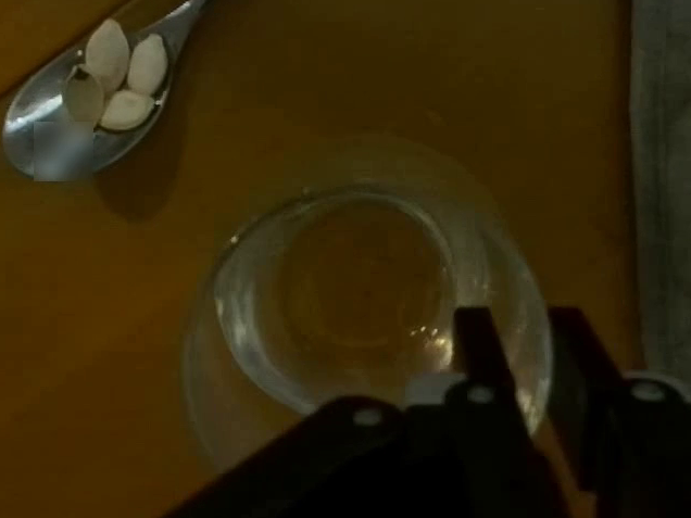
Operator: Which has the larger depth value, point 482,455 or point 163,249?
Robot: point 163,249
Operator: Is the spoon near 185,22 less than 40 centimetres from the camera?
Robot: yes
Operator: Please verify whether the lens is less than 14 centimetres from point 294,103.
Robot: no
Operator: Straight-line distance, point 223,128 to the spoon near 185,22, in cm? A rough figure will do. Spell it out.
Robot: three centimetres
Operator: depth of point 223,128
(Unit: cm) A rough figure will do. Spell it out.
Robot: twenty-five centimetres
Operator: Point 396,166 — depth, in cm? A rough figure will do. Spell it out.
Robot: twenty-five centimetres
